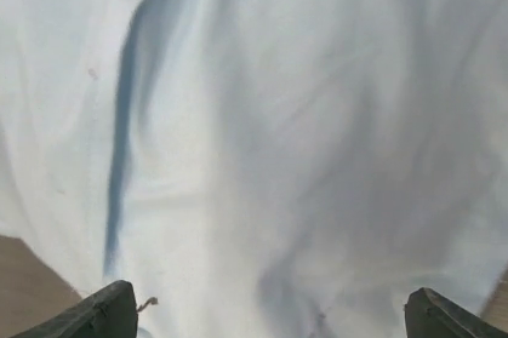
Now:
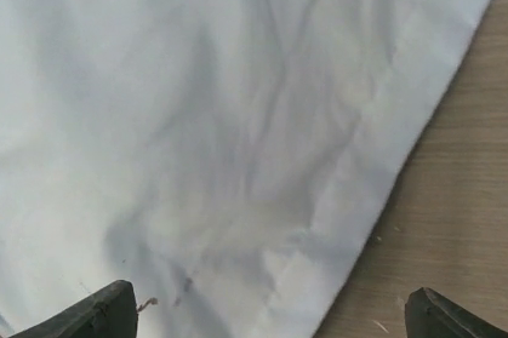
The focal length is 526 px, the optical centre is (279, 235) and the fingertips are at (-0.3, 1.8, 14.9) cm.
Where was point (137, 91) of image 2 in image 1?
[302, 146]
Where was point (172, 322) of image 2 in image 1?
out of view
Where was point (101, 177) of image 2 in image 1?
[260, 223]
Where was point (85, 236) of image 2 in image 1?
[241, 275]
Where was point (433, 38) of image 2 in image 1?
out of view
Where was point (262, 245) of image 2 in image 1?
[393, 286]
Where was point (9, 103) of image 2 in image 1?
[184, 152]
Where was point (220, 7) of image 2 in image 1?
[384, 63]
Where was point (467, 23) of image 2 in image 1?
out of view
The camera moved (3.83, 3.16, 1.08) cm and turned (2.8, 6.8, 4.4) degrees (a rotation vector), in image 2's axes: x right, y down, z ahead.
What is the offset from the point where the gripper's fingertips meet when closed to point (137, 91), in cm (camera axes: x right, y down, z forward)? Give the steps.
Same point in image 1: (302, 146)
Lens distortion: small
Without the rotation = (302, 146) rotated by (-2.8, -6.8, -4.4) degrees = (234, 173)
Parallax in x = 234 − 137 = 97 px
Pixels from centre = 234 − 279 = -45 px
Depth = (focal length × move right − pixels from centre × move ahead) ÷ parallax = (526 × 3.83 − (-45) × 1.08) ÷ 97 = (2014.58 − (-48.6)) ÷ 97 = 2063.18 ÷ 97 = 21.3 cm
Right of the camera = (x − centre x) × depth ÷ focal length = (137 − 279) × 21.3 ÷ 526 = -5.8 cm
Down from the camera = (y − centre y) × depth ÷ focal length = (91 − 235) × 21.3 ÷ 526 = -5.8 cm
Offset = (right, down, depth) − fingertips = (-5.8, -5.8, 21.3) − (-0.3, 1.8, 14.9) = (-5.5, -7.6, 6.4) cm
Would closing now pinch that exact spot? no
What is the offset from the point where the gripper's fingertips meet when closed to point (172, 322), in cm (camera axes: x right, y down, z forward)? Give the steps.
Same point in image 1: out of view, so can't triangulate
Depth ≈ 25.3 cm
Right of the camera = (x − centre x) × depth ÷ focal length = (172 − 279) × 25.3 ÷ 526 = -5.1 cm
Down from the camera = (y − centre y) × depth ÷ focal length = (322 − 235) × 25.3 ÷ 526 = 4.2 cm
Offset = (right, down, depth) − fingertips = (-5.1, 4.2, 25.3) − (-0.3, 1.8, 14.9) = (-4.8, 2.4, 10.4) cm
Would closing now pinch that exact spot? no
